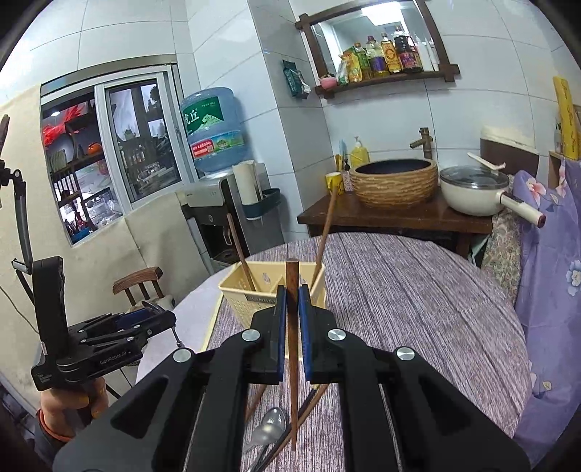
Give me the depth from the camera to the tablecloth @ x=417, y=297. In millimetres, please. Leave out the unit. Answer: 373
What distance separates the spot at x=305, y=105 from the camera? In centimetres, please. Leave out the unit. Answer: 98.2
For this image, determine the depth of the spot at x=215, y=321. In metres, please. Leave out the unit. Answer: 0.450
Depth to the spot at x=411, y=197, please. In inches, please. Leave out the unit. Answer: 27.7
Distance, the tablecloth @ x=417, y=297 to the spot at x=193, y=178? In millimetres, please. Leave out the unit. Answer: 1146
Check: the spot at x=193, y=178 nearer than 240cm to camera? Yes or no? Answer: yes
